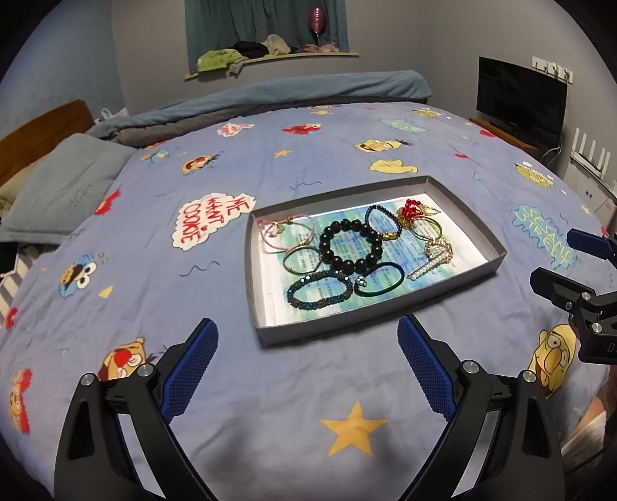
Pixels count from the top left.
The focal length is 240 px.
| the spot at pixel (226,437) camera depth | 14.7 centimetres |
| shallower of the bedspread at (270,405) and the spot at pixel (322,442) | The spot at pixel (322,442) |
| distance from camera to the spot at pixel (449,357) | 6.9 centimetres |
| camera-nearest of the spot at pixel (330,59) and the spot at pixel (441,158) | The spot at pixel (441,158) |
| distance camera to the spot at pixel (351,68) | 174.2 centimetres |
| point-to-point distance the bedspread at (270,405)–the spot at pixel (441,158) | 58.0 centimetres |
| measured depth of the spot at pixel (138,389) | 5.1 centimetres |
